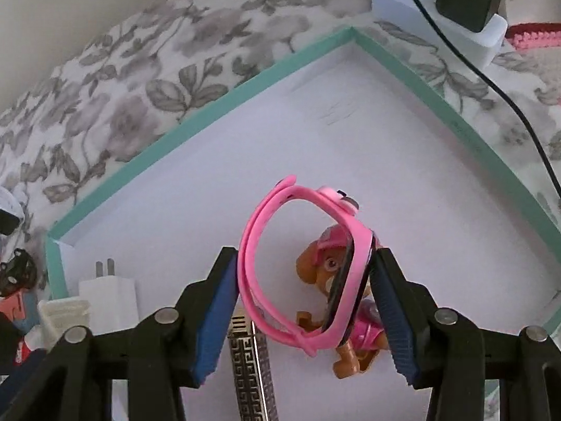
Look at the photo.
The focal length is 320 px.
- With the gripper opened to 3 cm, will the pink watch at pixel (352, 277) fit between the fingers? Yes or no?
- no
- Which one is closer up, the pink watch at pixel (352, 277) or the gold patterned bar at pixel (248, 343)?
- the pink watch
- Could you estimate how far the white charger at pixel (112, 298) is from the camera (centimeters)?
- approx. 16.0 cm
